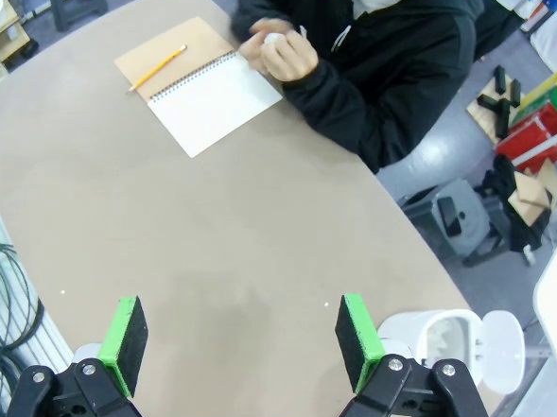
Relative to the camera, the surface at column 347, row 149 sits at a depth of 62cm.
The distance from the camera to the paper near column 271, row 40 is 46cm.
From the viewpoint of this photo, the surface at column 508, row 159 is 127cm away.
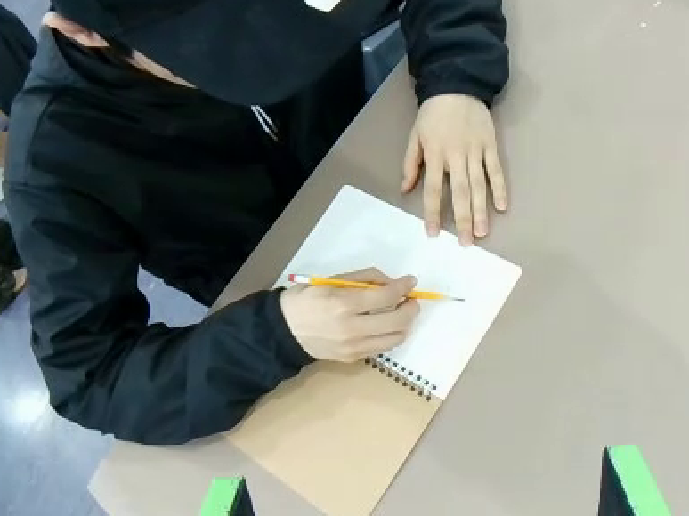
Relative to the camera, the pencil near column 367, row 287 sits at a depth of 54cm.
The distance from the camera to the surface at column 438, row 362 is 56cm.
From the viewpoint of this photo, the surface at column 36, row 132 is 55cm away.
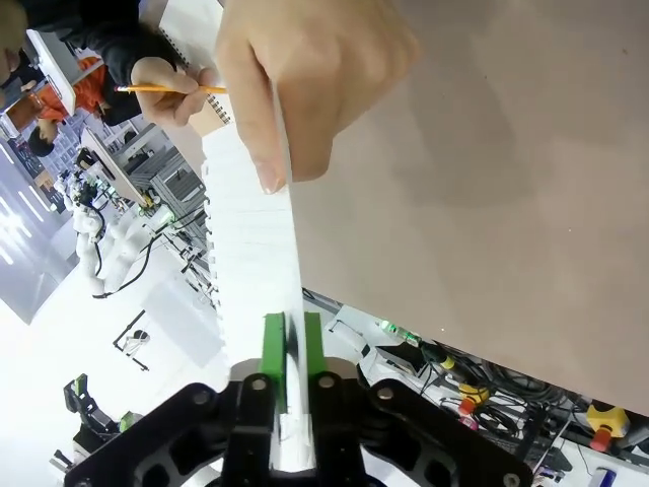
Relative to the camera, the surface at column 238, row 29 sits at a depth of 13cm.
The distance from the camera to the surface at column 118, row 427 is 47cm.
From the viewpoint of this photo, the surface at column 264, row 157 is 15cm away.
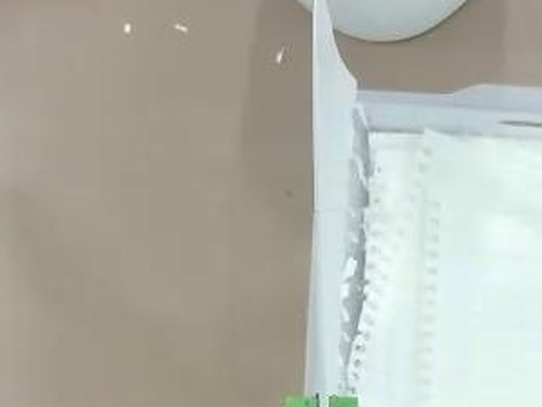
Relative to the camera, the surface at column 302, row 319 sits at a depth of 38cm.
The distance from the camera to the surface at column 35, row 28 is 44cm.
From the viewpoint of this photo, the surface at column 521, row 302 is 33cm away.
